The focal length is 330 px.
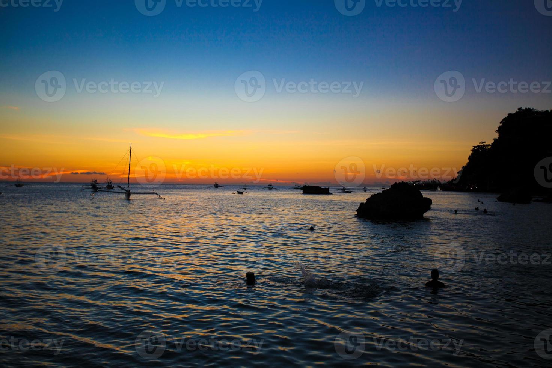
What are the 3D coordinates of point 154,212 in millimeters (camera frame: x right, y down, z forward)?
(-20985, 4978, 57750)

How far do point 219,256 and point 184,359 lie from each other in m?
13.5

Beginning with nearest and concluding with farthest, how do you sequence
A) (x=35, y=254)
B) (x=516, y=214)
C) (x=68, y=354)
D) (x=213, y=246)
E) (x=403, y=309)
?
(x=68, y=354), (x=403, y=309), (x=35, y=254), (x=213, y=246), (x=516, y=214)

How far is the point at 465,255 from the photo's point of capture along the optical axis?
2306 centimetres

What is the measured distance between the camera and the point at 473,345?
31.3 ft

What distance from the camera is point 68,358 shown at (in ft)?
27.9

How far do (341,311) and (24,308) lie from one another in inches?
447

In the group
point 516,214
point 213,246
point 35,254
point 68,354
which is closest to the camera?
point 68,354

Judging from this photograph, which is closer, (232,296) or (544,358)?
(544,358)

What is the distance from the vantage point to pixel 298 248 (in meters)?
25.7

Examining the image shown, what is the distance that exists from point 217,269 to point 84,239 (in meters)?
16.1

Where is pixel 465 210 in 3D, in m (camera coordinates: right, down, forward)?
(37.83, 5.30, 66.69)

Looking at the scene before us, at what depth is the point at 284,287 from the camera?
15.3 meters

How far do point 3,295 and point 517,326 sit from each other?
18.9 metres

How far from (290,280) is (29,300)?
1072 cm

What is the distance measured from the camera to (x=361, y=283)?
1576 cm

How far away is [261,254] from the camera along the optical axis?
23.2m

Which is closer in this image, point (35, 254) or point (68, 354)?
point (68, 354)

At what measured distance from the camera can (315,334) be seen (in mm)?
10031

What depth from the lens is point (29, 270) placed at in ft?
56.6

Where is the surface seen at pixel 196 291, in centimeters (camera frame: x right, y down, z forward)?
(-337, 459, 1416)

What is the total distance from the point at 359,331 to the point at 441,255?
51.4 ft

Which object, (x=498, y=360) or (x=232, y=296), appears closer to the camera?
(x=498, y=360)
